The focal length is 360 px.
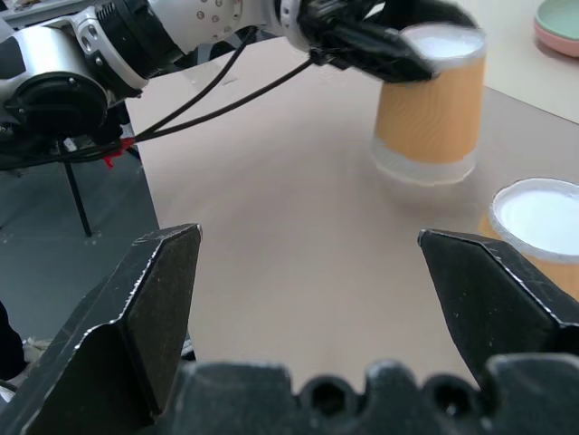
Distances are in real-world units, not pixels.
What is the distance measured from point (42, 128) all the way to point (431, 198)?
300mm

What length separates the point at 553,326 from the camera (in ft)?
0.187

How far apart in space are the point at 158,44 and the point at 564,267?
0.925 feet

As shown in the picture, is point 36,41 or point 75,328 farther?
point 36,41

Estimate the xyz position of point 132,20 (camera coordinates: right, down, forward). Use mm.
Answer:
(-107, -137, 248)

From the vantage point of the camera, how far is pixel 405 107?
0.247m

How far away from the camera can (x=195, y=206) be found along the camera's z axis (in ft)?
1.089

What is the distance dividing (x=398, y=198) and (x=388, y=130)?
2.28 inches

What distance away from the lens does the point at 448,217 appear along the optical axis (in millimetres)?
272

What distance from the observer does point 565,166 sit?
0.289 metres

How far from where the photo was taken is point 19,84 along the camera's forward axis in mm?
236

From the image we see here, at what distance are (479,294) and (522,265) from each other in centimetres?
1.0

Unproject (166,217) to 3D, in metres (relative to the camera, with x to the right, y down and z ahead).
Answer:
(-0.107, 0.000, 0.324)

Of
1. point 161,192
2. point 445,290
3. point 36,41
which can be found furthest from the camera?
point 161,192

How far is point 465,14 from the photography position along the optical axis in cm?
23.9

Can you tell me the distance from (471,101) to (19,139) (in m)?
0.326

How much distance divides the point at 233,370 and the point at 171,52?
0.898 ft

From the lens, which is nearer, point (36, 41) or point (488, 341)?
point (488, 341)

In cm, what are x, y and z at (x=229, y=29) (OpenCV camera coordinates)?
(-4.2, -14.3, 27.1)

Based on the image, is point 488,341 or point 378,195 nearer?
point 488,341

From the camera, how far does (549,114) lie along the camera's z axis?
1.134 ft

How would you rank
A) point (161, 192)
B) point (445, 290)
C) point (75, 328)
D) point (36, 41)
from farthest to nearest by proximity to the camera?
point (161, 192) > point (36, 41) > point (445, 290) > point (75, 328)

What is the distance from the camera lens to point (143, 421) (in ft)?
0.213
